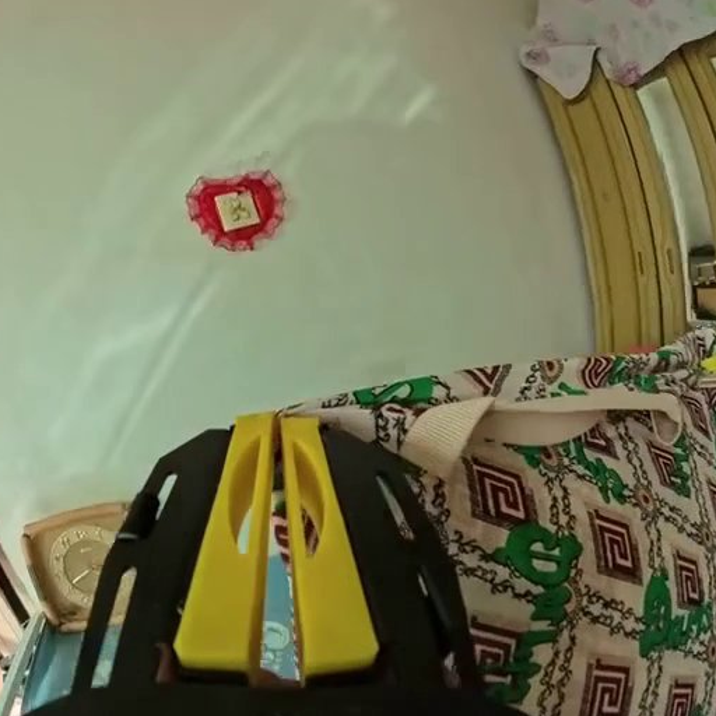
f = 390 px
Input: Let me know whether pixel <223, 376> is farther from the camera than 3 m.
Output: No.
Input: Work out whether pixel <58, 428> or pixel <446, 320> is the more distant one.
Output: pixel <446, 320>
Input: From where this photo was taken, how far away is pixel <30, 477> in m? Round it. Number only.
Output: 1.0
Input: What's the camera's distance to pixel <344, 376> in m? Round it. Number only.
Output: 1.4
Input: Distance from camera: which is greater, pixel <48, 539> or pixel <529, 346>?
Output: pixel <529, 346>
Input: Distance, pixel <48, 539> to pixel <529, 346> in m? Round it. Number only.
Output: 2.0
